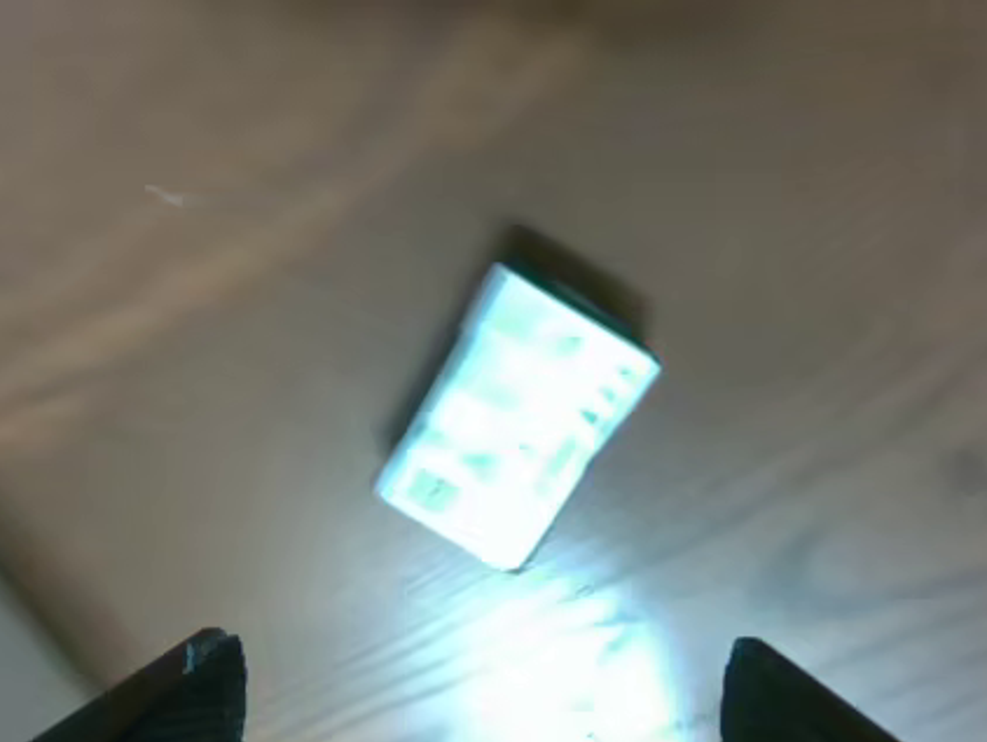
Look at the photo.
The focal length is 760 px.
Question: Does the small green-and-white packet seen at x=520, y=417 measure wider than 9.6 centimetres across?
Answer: no

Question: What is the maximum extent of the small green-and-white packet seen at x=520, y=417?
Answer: 8.6 centimetres.

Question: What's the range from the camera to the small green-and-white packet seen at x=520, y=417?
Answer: It's about 24.3 centimetres away.

